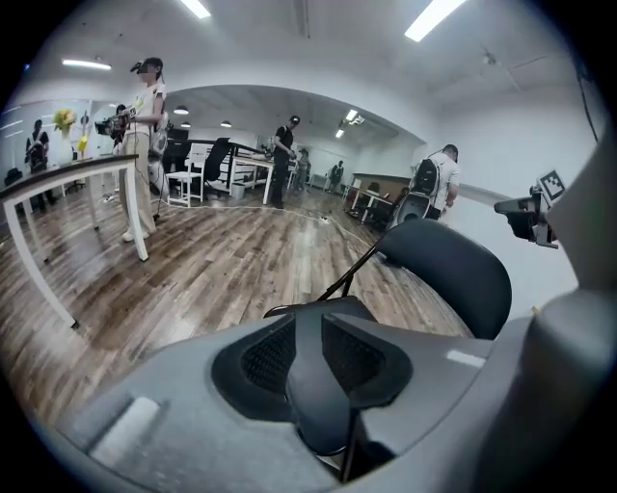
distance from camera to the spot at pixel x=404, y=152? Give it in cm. 301.7 cm
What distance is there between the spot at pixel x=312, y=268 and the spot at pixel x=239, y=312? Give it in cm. 76.6 cm
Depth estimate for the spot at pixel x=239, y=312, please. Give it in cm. 75.2 cm
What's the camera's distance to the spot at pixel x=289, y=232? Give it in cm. 188.6 cm
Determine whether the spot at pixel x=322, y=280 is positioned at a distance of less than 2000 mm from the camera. Yes
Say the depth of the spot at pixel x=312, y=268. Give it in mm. 1354 mm
